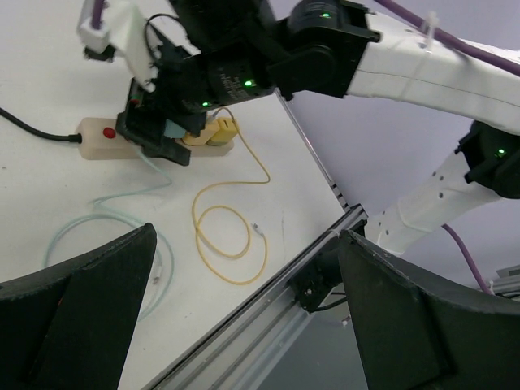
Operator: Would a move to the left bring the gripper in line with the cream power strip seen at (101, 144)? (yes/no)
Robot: Yes
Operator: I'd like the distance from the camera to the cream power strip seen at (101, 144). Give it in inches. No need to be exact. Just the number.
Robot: 16
